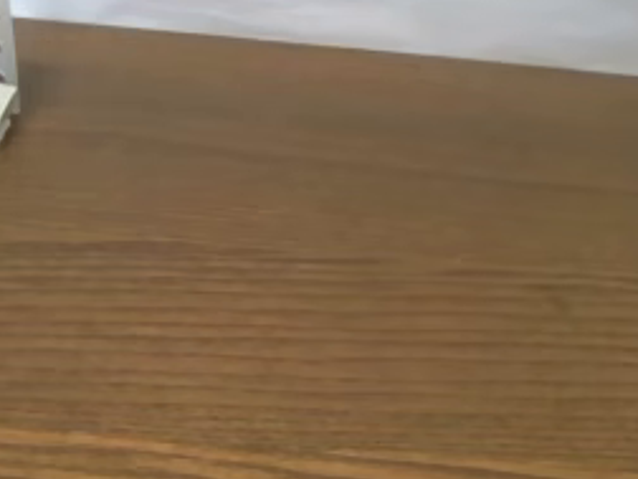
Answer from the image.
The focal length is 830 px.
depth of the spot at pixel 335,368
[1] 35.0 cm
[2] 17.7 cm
[1]
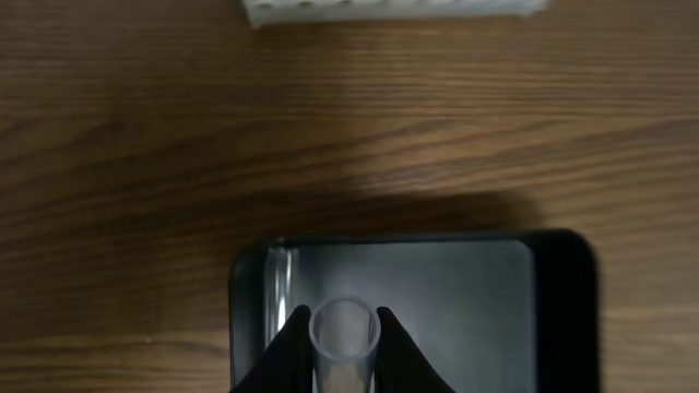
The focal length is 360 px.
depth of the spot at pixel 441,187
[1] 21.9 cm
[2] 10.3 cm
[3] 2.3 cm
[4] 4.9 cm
[1]
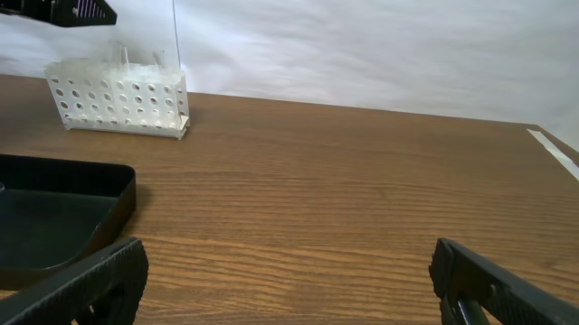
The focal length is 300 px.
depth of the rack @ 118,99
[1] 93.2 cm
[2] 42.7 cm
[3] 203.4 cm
[2]
